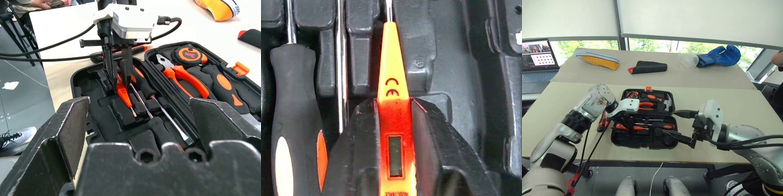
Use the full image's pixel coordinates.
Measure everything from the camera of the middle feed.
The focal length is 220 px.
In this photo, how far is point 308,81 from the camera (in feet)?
0.30

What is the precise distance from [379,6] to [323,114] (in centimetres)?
5.7

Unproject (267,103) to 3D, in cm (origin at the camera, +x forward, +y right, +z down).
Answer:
(8.8, -5.2, 0.2)

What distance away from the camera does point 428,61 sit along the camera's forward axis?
4.09 inches

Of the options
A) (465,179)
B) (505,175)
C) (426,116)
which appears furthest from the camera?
(505,175)

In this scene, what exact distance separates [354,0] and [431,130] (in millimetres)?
67

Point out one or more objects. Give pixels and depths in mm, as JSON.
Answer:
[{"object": "orange tester screwdriver", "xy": [392, 71], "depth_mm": 96}, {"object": "black-and-orange screwdriver", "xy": [296, 144], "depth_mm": 86}]

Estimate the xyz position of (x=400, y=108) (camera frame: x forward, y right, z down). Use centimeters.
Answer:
(9.5, 0.4, 0.5)

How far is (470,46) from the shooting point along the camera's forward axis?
5.06 inches

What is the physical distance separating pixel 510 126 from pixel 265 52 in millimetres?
121

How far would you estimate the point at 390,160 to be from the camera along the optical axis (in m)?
0.09

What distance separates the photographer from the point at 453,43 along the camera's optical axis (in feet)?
0.42

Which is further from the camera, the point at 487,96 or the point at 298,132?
the point at 487,96

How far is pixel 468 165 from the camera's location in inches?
2.47

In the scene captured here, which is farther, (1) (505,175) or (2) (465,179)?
(1) (505,175)

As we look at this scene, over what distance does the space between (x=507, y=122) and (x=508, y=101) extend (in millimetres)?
11

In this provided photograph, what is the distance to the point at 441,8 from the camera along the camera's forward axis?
0.13 meters

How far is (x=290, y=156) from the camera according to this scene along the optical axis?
0.08 meters
